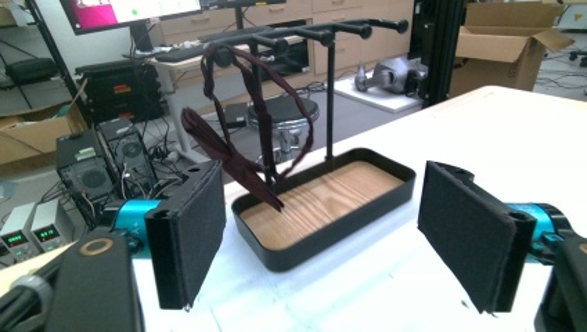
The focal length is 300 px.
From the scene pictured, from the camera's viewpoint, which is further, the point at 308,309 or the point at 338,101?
the point at 338,101

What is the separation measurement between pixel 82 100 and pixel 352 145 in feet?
8.090

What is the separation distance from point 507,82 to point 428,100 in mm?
683

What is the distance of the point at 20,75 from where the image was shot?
203.9cm

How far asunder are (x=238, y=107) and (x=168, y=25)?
770 millimetres

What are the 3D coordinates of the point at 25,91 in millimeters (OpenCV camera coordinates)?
(-1989, -551, 2213)

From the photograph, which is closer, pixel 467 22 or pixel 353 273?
pixel 353 273

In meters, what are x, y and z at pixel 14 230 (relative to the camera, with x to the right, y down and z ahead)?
(-1.098, 0.252, 1.173)

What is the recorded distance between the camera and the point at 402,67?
238.8 cm

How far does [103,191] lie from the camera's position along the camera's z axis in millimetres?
1265

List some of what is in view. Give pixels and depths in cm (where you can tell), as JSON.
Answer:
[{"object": "tray", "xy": [326, 208], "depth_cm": 33.8}, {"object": "strap", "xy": [230, 147]}]

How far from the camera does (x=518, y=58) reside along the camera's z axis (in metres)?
1.671

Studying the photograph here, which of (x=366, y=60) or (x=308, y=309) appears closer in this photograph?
(x=308, y=309)

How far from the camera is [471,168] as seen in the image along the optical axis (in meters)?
0.398

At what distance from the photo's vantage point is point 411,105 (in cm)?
229.3

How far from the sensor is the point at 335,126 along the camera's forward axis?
2.213 metres

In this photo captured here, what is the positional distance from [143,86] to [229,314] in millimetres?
2532

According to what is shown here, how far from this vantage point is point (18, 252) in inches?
47.40
